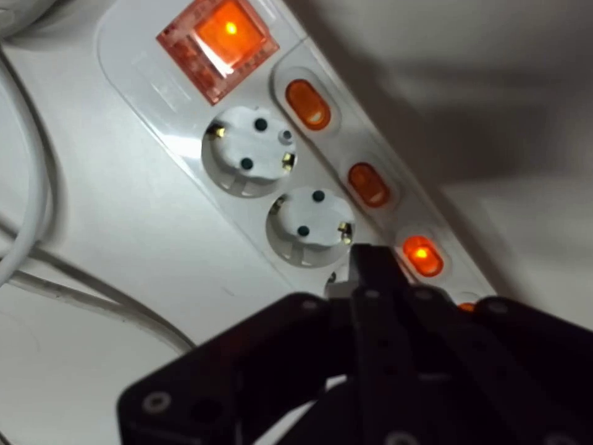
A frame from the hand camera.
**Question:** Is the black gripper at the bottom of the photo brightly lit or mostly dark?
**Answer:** The black gripper appears mostly dark.

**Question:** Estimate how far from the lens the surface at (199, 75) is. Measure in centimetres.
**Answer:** 17.7

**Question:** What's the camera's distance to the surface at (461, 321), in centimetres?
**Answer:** 11.3

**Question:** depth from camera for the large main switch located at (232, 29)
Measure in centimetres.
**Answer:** 17.2

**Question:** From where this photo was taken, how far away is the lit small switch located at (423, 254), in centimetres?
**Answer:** 20.2

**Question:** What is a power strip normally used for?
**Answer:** It is normally used to supply electricity to several devices from a single wall outlet.

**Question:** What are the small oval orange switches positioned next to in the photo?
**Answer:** They are positioned next to the round white sockets on the power strip.

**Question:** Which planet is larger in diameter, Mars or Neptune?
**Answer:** Neptune is larger in diameter than Mars.

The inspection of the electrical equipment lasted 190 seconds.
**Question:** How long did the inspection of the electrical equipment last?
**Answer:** 190 seconds

